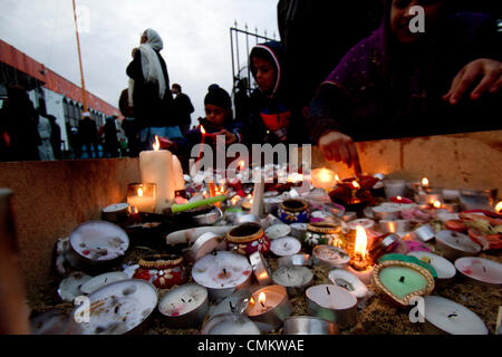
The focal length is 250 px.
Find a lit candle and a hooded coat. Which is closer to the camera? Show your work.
Lit candle: at (158, 174), depth ≈ 42.6 cm
Hooded coat: at (274, 105), depth ≈ 106.5 cm
Comparison: 42.6 < 106.5
Closer to the camera: lit candle
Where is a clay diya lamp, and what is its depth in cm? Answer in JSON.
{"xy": [403, 281], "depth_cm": 28.3}
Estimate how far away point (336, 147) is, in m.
0.57
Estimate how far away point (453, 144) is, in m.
0.52
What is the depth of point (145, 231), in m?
0.36
